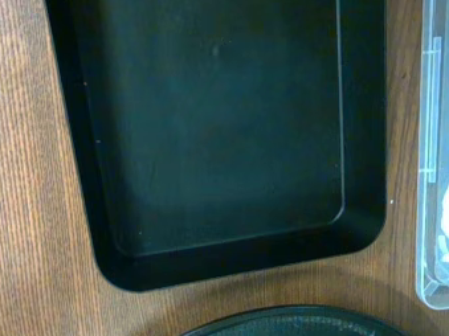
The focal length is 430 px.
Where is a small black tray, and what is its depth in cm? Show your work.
Position in the image: (223, 84)
Edges: (73, 141), (384, 141)
Span in the image = 384 − 73 = 311 px
True span ≈ 20.1 cm
Distance from the camera = focal length × true span / span in the image = 430 × 20.1 / 311 = 27.8 cm
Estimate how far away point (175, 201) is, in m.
0.290
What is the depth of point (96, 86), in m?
0.259
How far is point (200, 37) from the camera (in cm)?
26.9
